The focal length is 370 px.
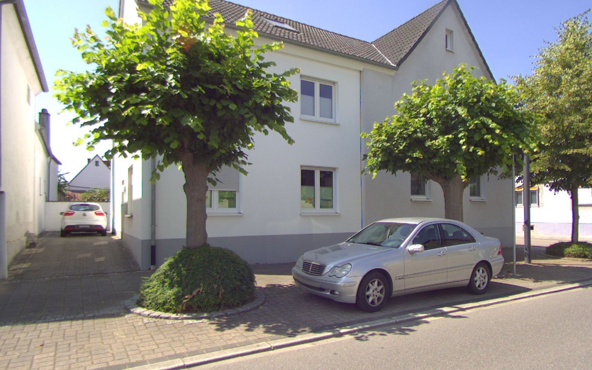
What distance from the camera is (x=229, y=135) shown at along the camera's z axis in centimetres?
725

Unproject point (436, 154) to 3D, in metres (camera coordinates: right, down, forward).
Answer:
(3.61, -0.75, 9.62)

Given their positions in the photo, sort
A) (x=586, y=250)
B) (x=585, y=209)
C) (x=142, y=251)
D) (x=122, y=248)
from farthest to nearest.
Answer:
1. (x=585, y=209)
2. (x=586, y=250)
3. (x=122, y=248)
4. (x=142, y=251)

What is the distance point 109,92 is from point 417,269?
5.66 meters

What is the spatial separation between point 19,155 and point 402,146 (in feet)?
36.5

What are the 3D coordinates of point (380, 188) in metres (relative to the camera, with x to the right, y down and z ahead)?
(2.93, 0.13, 12.86)

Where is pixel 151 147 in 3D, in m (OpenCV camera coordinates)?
(-2.22, -0.55, 5.79)

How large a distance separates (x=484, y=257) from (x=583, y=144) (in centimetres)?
840

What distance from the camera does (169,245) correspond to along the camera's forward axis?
30.7 ft

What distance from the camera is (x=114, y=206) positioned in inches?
641

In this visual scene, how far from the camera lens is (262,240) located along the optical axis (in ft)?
35.0

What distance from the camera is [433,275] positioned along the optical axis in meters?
6.50

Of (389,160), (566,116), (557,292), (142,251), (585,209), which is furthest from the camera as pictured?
(585,209)

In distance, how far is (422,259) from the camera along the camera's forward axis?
21.0 feet

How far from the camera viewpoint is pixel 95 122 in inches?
240

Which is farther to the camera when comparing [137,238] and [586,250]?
[586,250]

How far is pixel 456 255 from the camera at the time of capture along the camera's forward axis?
679 cm

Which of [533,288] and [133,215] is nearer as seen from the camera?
[533,288]

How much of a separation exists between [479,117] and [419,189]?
19.3ft

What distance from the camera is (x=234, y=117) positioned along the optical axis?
660cm

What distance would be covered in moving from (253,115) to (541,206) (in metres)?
28.0

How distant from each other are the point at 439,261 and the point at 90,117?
6145 millimetres
